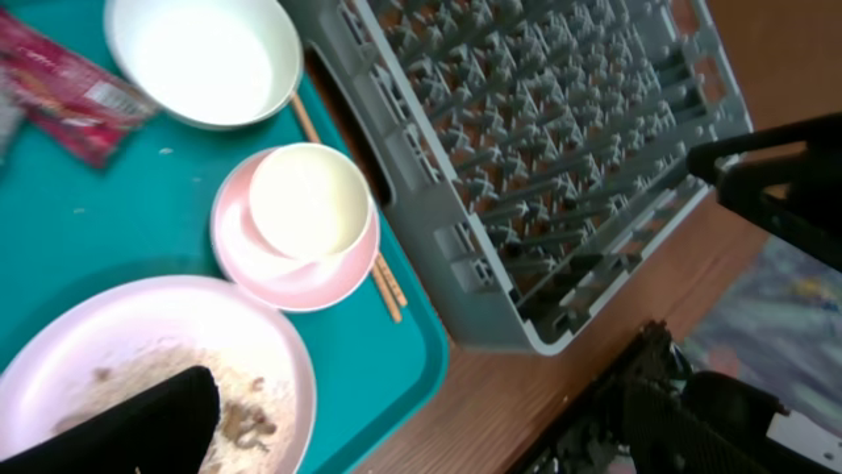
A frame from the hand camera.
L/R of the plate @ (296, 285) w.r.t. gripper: Left
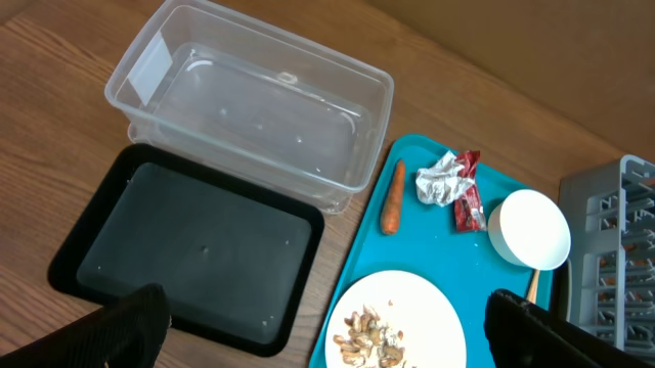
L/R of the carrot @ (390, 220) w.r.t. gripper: Right
